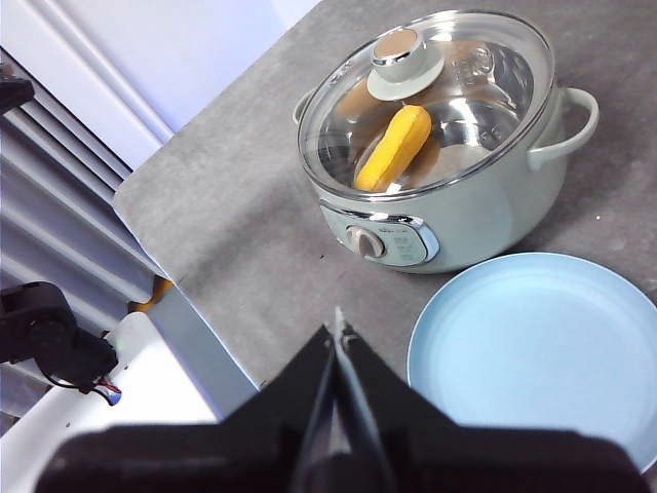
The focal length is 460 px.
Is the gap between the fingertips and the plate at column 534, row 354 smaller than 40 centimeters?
yes
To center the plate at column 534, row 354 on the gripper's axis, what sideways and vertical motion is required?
16.3 centimeters to the right, 15.1 centimeters down
